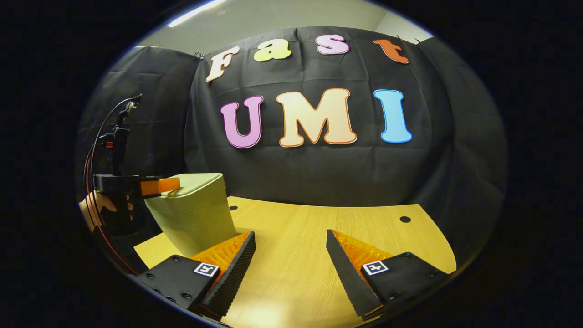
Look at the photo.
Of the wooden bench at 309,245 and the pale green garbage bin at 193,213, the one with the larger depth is the wooden bench.
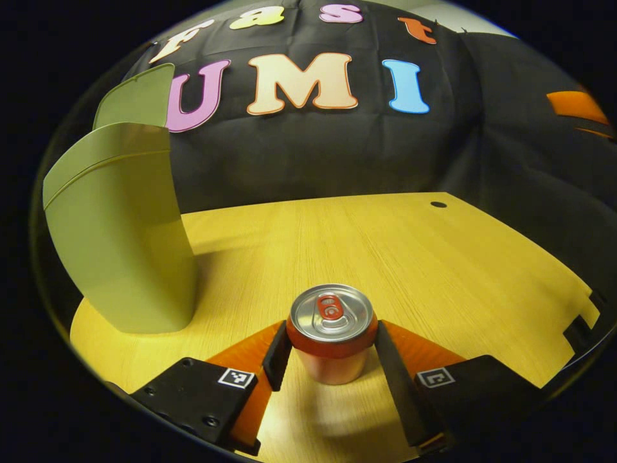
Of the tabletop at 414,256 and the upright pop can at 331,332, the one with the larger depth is the tabletop.
